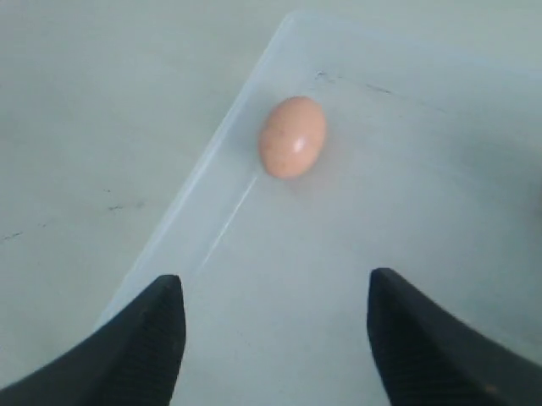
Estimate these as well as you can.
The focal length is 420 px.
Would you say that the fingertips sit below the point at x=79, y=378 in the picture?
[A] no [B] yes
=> [A] no
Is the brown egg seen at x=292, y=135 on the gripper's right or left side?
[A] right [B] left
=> [A] right
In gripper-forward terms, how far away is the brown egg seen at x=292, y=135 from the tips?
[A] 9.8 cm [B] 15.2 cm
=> [B] 15.2 cm
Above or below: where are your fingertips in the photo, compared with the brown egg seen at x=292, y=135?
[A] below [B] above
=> [A] below
